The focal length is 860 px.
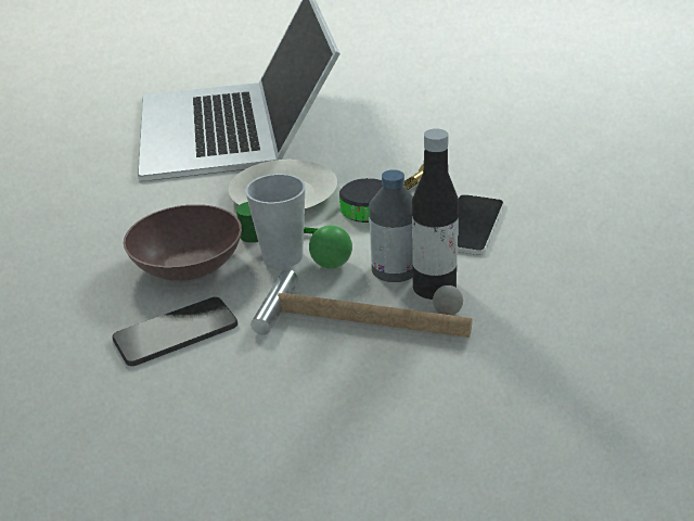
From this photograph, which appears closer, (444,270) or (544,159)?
(444,270)

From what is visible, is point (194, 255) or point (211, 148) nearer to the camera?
point (194, 255)

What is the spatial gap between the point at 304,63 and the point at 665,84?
2.433 feet

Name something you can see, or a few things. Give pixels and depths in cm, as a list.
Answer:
- laptop (239, 111): 165.3 cm
- hammer (350, 312): 110.5 cm
- ball (448, 300): 109.6 cm

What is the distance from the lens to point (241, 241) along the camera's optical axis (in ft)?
4.249

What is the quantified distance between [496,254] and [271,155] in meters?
0.468

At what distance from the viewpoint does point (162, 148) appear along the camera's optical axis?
5.049 ft

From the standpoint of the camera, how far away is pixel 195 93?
173.3 cm

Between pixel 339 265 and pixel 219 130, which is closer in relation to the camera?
pixel 339 265

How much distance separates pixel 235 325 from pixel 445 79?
86.8 centimetres

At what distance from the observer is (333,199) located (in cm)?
138.6

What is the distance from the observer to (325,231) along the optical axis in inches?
46.96

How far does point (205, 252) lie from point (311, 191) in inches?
8.84

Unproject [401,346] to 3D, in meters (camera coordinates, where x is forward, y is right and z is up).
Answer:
(1.075, 0.069, -0.108)

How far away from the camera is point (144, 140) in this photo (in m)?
1.567

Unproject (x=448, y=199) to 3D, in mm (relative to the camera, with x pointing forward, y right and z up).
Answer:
(1074, 127, 77)

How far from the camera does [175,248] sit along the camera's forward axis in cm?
127.9

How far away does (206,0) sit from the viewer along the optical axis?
227.2 centimetres
